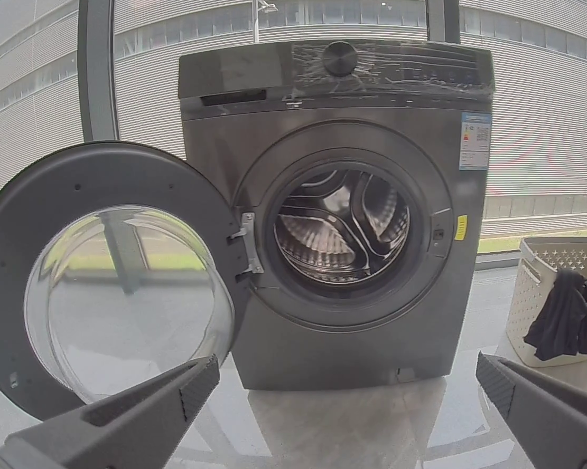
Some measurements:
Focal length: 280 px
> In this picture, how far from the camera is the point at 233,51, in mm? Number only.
422
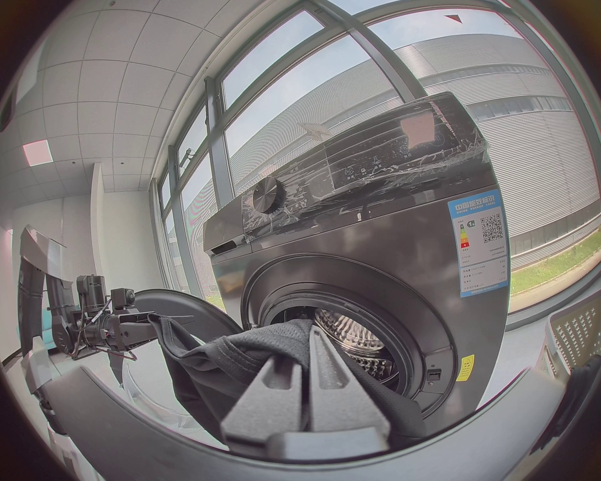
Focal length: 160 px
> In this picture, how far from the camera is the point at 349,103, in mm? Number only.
724
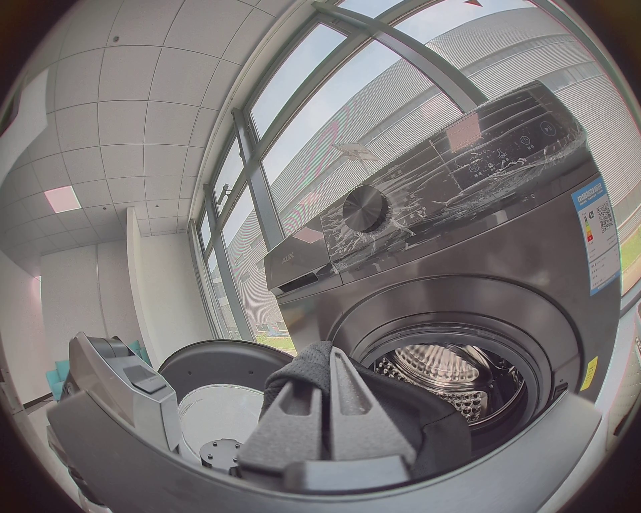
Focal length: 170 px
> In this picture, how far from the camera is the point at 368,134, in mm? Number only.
814
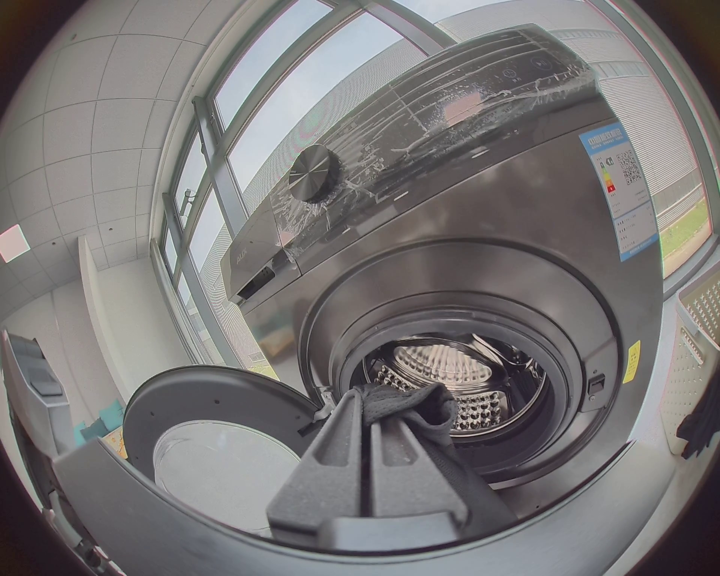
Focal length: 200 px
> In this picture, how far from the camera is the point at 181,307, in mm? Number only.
2483
